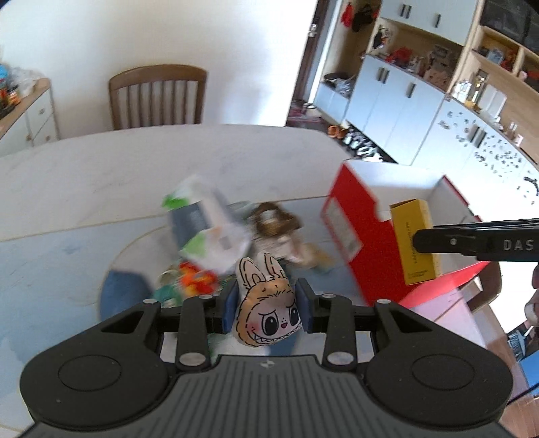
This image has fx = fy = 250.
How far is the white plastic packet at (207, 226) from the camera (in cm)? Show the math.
Physical span ~ 7.6 cm
Endpoints: (179, 248), (231, 209)
Apparent span = sqrt((231 - 179)**2 + (248 - 209)**2) = 65 px
Depth = focal length * physical span / apparent span = 250 * 7.6 / 65 = 29.2 cm
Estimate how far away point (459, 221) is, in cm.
41.4
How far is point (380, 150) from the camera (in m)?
2.333
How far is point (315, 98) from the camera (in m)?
2.932
